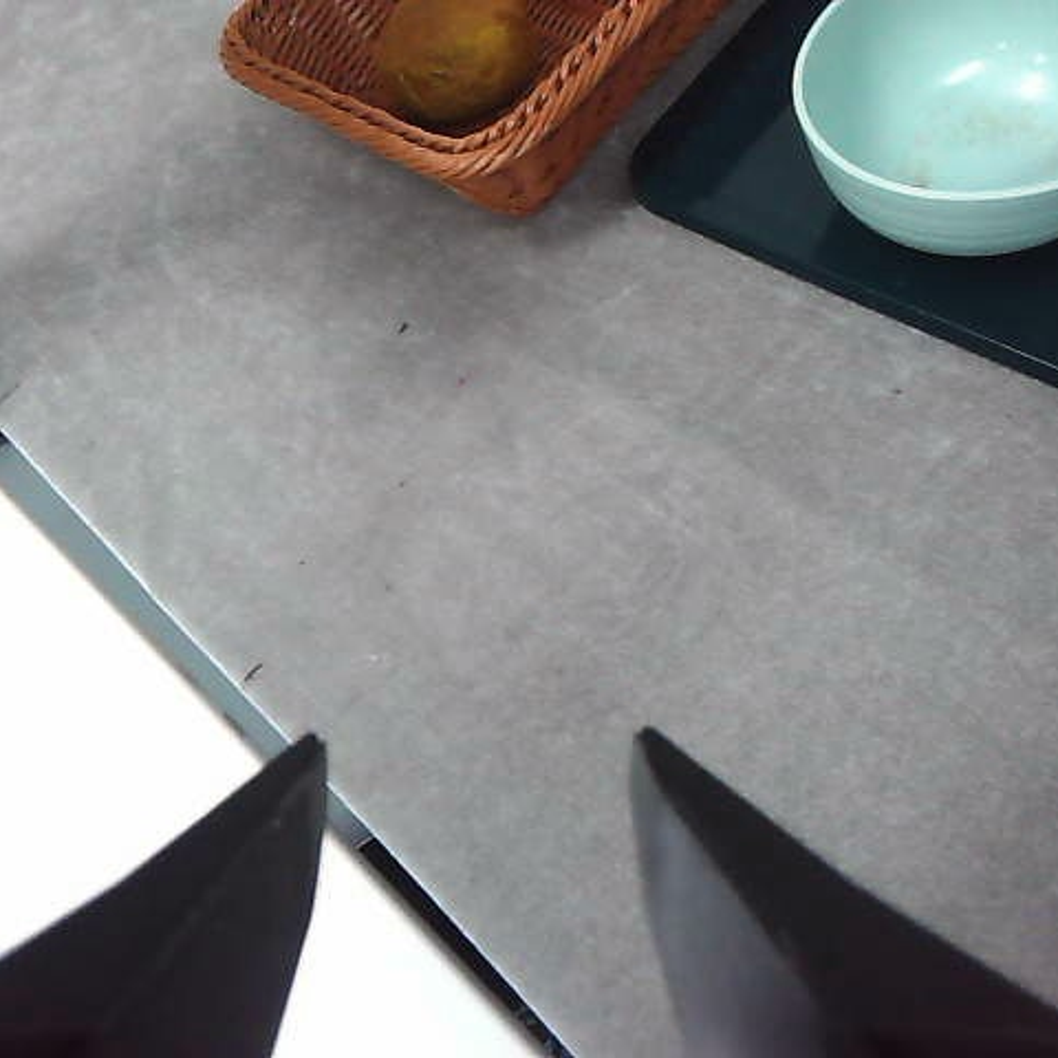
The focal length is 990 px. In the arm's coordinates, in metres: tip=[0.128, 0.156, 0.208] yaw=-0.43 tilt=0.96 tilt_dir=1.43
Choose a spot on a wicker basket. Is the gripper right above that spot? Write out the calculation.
Wicker basket: at (510, 150)
Spot straight below the gripper: (728, 963)
Gap right in the image ≈ -0.035 m
Gap up in the image ≈ 0.269 m
Image right, in the arm's axes = (cos(yaw), sin(yaw)) = (cos(-0.43), sin(-0.43)) = (0.909, -0.417)
Image up, in the arm's axes = (-sin(yaw), cos(yaw)) = (0.417, 0.909)
Move = gap right × image right + gap up × image up = -0.035 × (0.909, -0.417) + 0.269 × (0.417, 0.909) = (0.080, 0.259) m
Target = tip + move = (0.128, 0.156) + (0.080, 0.259) = (0.208, 0.415) m
Length of the move = √(0.080² + 0.259²) = 0.271 m
Lined up (within 0.02 m)? 0.271 ≥ 0.02, so no
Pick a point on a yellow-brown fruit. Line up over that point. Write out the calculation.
Yellow-brown fruit: at (457, 51)
Spot straight below the gripper: (728, 963)
Gap right in the image ≈ -0.062 m
Gap up in the image ≈ 0.352 m
Image right, in the arm's axes = (cos(yaw), sin(yaw)) = (cos(-0.43), sin(-0.43)) = (0.909, -0.417)
Image up, in the arm's axes = (-sin(yaw), cos(yaw)) = (0.417, 0.909)
Move = gap right × image right + gap up × image up = -0.062 × (0.909, -0.417) + 0.352 × (0.417, 0.909) = (0.090, 0.346) m
Target = tip + move = (0.128, 0.156) + (0.090, 0.346) = (0.218, 0.502) m
Length of the move = √(0.090² + 0.346²) = 0.358 m
Lined up before moving (within 0.02 m)? 0.358 ≥ 0.02, so no
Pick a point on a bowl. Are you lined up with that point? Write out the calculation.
Bowl: at (988, 124)
Spot straight below the gripper: (728, 963)
Gap right in the image ≈ 0.130 m
Gap up in the image ≈ 0.276 m
Image right, in the arm's axes = (cos(yaw), sin(yaw)) = (cos(-0.43), sin(-0.43)) = (0.909, -0.417)
Image up, in the arm's axes = (-sin(yaw), cos(yaw)) = (0.417, 0.909)
Move = gap right × image right + gap up × image up = 0.130 × (0.909, -0.417) + 0.276 × (0.417, 0.909) = (0.233, 0.197) m
Target = tip + move = (0.128, 0.156) + (0.233, 0.197) = (0.361, 0.353) m
Length of the move = √(0.233² + 0.197²) = 0.305 m
Lined up (within 0.02 m)? 0.305 ≥ 0.02, so no
